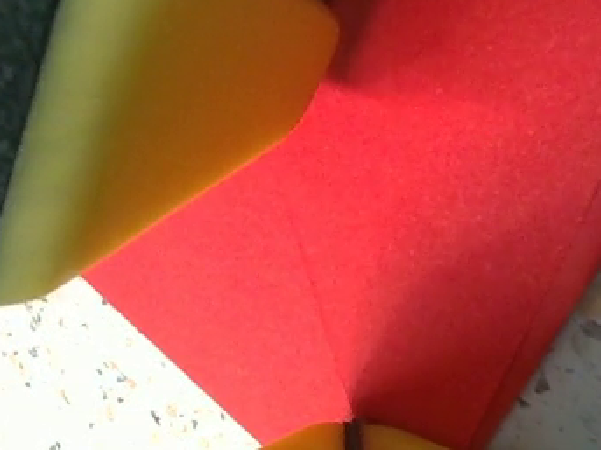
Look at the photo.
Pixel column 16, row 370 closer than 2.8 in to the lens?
No.

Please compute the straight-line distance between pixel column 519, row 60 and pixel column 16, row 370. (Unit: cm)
12.3 cm.

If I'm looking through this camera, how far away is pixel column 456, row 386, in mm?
82 mm.

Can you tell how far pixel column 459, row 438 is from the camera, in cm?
8.3 cm.

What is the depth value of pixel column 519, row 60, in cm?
6.8 cm.

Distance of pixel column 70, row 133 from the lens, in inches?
1.9 in.

